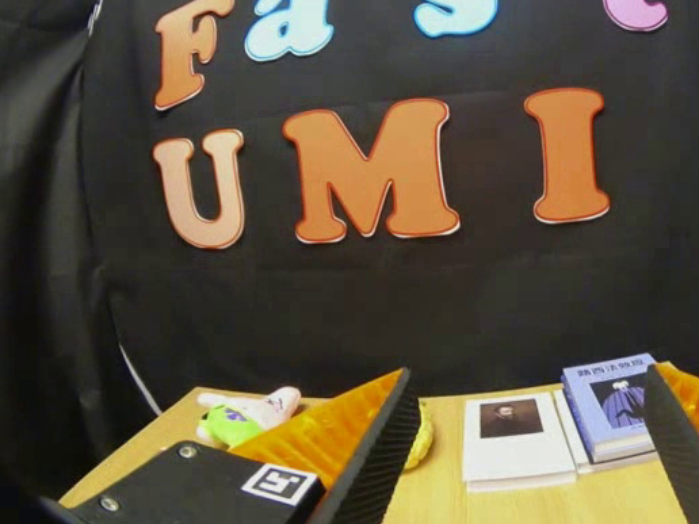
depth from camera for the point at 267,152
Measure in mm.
950 millimetres.
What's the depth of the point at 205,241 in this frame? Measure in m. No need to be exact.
1.05 metres.
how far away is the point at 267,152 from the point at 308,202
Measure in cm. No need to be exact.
16 centimetres.
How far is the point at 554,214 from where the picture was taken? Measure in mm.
798 millimetres.
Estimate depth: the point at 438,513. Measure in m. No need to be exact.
0.53 metres.
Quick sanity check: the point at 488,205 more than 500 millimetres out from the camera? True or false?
True.
